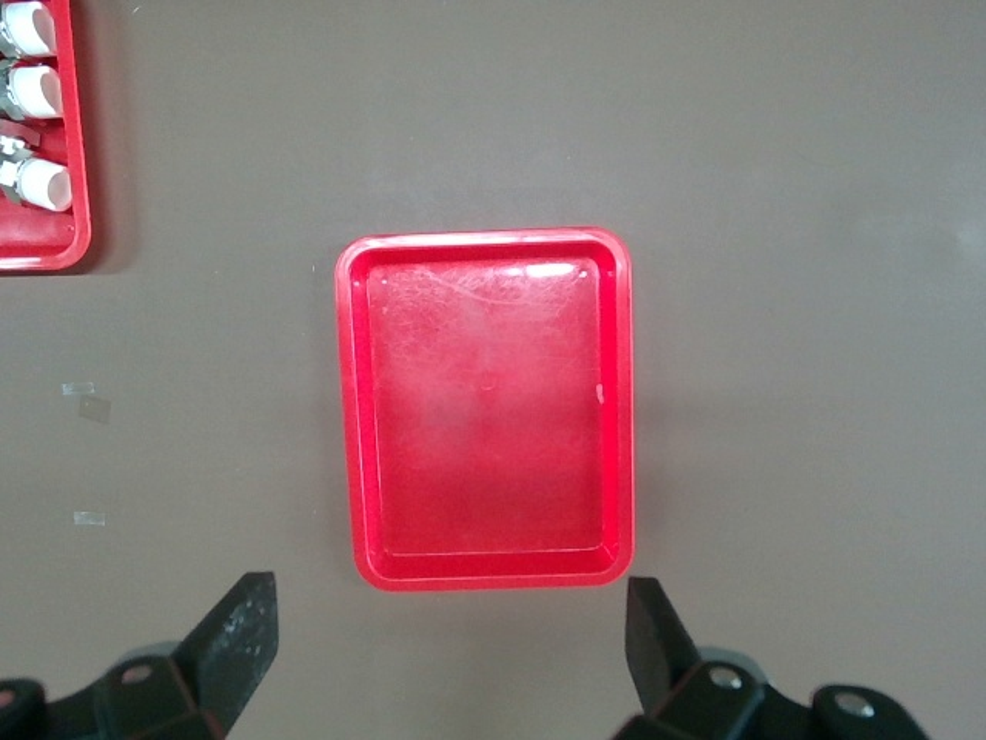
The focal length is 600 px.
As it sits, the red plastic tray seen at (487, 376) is 0.029 metres tall.
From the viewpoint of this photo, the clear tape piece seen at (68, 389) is 0.581 metres away.
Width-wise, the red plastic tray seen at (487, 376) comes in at 0.263 metres.
